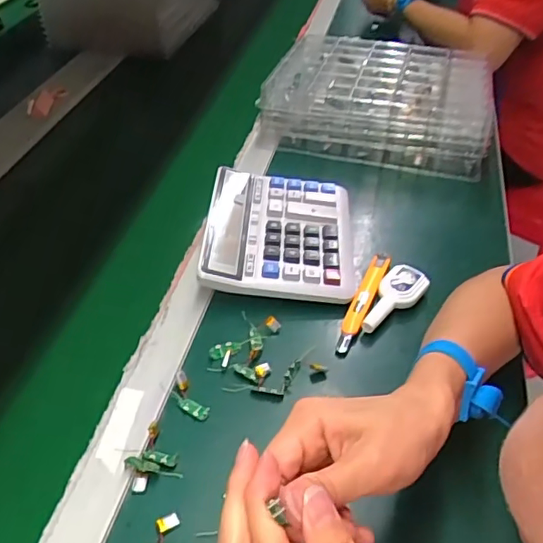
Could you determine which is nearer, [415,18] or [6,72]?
[415,18]

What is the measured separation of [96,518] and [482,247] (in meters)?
0.47

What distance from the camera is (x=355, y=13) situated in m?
1.11

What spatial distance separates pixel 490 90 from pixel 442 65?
0.11m

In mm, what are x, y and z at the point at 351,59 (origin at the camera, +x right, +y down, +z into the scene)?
(117, -309, 812)

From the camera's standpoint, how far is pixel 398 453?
10.86 inches

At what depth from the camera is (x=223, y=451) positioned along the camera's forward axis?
1.437 feet

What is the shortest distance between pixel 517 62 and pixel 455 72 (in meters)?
0.19

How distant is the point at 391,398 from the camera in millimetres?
306

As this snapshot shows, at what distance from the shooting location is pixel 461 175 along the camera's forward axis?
0.71m

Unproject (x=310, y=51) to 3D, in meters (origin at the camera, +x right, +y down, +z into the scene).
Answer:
(0.058, -0.323, 0.819)

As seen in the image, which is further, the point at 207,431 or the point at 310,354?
the point at 310,354

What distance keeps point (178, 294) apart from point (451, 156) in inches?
15.02

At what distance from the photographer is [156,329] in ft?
1.74

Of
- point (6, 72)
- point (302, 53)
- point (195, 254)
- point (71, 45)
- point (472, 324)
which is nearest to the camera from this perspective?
point (472, 324)

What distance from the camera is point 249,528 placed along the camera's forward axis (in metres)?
0.24

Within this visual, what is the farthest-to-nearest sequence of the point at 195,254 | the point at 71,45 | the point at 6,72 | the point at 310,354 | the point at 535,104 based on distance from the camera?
the point at 6,72 → the point at 71,45 → the point at 535,104 → the point at 195,254 → the point at 310,354

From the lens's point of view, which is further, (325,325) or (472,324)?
(325,325)

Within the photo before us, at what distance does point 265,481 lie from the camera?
255 mm

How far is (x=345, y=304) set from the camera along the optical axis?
0.54 metres

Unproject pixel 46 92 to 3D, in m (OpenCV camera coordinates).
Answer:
(-0.343, -0.273, 0.847)

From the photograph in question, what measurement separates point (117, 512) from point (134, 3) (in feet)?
2.85

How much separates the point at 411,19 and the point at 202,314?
0.72m
